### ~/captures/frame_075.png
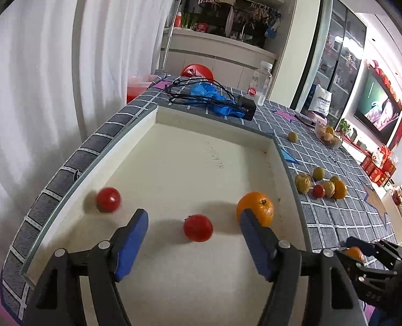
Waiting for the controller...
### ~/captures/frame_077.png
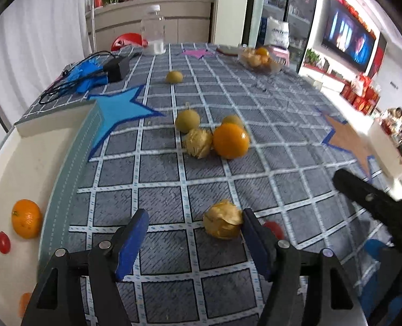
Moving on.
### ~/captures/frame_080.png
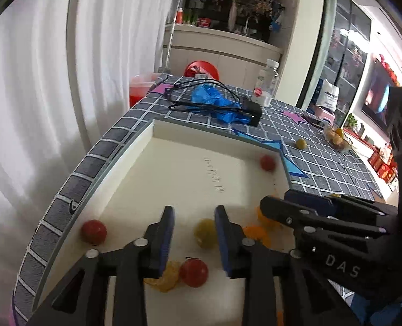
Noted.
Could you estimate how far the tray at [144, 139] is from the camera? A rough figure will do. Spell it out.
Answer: nine inches
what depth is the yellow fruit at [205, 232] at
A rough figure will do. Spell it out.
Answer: five inches
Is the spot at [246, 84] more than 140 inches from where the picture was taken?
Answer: no
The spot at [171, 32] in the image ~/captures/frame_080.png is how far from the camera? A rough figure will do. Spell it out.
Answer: forty-four inches
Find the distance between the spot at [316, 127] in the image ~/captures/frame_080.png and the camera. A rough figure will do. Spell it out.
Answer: nineteen inches
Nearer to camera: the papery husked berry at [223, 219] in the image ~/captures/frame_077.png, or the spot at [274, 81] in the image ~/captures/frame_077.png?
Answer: the papery husked berry at [223, 219] in the image ~/captures/frame_077.png
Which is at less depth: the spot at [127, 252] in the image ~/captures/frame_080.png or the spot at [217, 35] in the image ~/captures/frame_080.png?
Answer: the spot at [127, 252] in the image ~/captures/frame_080.png
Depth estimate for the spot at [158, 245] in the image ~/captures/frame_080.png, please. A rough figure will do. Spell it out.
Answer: three inches
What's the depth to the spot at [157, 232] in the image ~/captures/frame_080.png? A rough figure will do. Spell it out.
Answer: three inches
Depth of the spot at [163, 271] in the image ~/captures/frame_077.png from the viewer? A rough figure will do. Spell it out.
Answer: four inches
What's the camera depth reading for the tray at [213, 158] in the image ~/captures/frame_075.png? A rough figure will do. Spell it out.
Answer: nine inches
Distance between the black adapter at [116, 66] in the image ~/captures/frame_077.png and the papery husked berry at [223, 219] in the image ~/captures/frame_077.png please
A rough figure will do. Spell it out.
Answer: twelve inches
